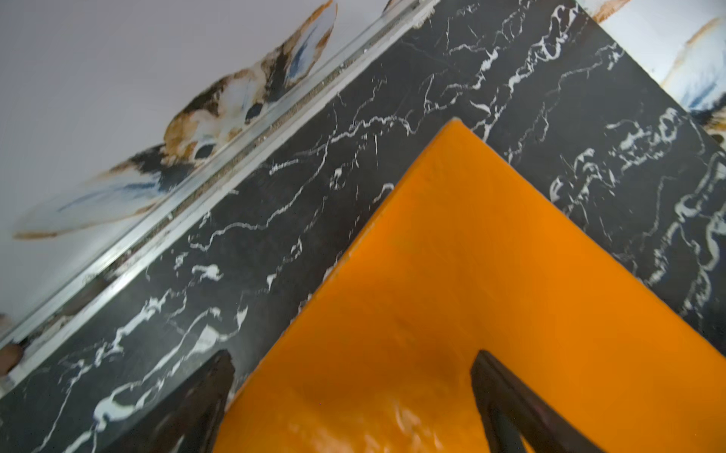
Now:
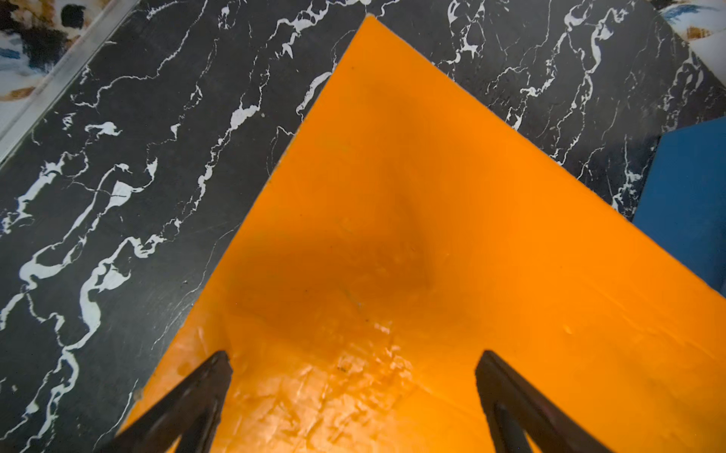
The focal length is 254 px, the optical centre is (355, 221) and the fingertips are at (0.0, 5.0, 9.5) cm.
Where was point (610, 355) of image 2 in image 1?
out of view
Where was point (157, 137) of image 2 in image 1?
[253, 286]
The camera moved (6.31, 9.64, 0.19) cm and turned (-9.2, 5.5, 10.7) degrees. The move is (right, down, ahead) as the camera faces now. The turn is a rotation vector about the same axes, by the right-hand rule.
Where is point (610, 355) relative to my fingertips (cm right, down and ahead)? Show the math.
Same point in image 1: out of view, so can't triangulate
Depth by eye ≈ 15.0 cm
Right of the camera ≈ 15.1 cm
Down from the camera ≈ 7.5 cm
From the fingertips = (right, down, depth) − fingertips = (15.1, 7.5, 15.0) − (0.0, 5.0, 9.5) = (15.1, 2.5, 5.5) cm
Between the fingers? no
